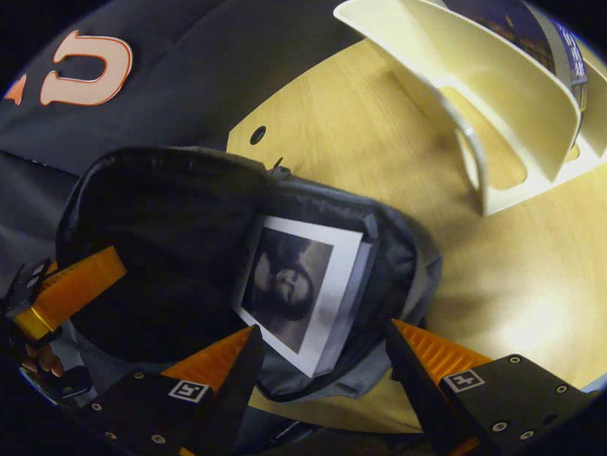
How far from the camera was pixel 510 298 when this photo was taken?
152mm

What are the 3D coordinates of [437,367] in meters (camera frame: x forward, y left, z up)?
(0.079, -0.061, -0.073)

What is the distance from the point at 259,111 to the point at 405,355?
1.992 feet

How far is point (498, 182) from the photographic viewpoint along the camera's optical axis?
0.178 m

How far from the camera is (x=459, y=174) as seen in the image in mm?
205

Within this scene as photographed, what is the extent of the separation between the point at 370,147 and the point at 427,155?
79mm

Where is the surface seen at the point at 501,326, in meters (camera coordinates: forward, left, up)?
(0.148, -0.187, -0.106)

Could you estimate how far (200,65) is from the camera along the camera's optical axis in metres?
0.355

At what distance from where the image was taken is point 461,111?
0.198 metres

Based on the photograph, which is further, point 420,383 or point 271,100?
point 271,100

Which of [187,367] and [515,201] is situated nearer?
[187,367]

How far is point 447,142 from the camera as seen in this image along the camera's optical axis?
214 millimetres

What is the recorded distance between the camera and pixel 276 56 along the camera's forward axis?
0.386 m

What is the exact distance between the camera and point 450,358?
0.274ft

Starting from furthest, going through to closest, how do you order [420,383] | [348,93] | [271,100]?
1. [271,100]
2. [348,93]
3. [420,383]

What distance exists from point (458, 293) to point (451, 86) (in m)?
0.275

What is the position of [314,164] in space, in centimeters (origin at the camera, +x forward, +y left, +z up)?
(34.2, -1.6, 10.6)

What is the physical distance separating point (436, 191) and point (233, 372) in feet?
0.813

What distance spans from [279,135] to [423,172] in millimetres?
298

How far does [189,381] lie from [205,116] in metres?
0.617

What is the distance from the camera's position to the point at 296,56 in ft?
1.284

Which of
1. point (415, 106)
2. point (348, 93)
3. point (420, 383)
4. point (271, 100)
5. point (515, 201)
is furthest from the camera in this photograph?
point (271, 100)

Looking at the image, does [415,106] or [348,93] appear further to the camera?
[348,93]
